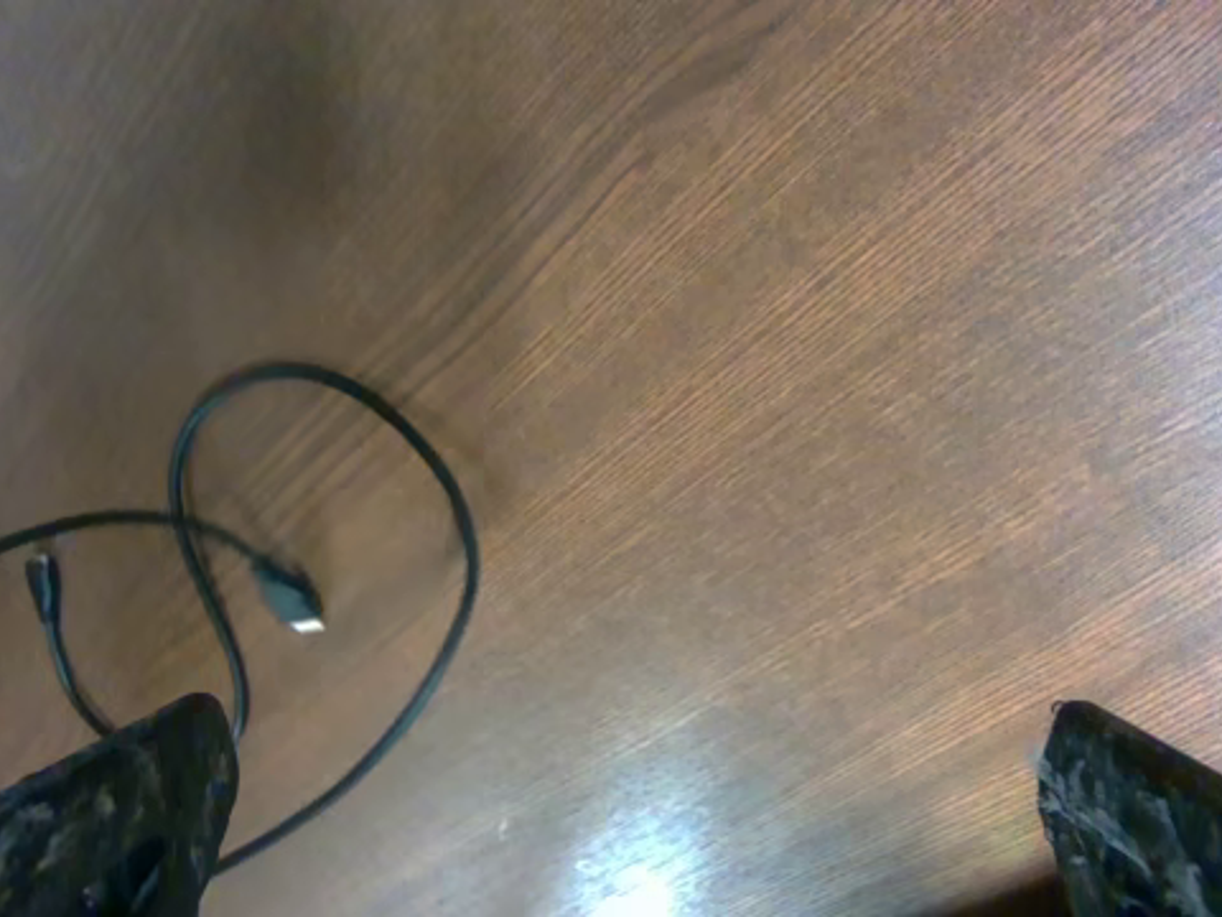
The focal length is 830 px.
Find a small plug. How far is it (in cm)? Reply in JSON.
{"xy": [294, 602], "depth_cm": 41.1}
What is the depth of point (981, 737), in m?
0.311
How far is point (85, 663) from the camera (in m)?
0.484
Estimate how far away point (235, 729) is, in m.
0.453
